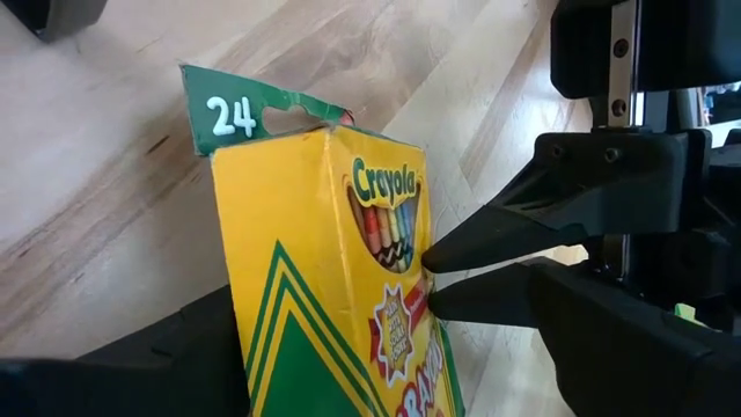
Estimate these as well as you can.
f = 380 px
**does the gripper need to shift right to line up with the yellow-and-green crayon box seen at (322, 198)
Write 1 for yes and 0 for no.**
0

**Gripper-frame vertical error to the yellow-and-green crayon box? (in centimeters)**
3.5 up

**please estimate depth for the yellow-and-green crayon box
(in centimeters)**
6.6

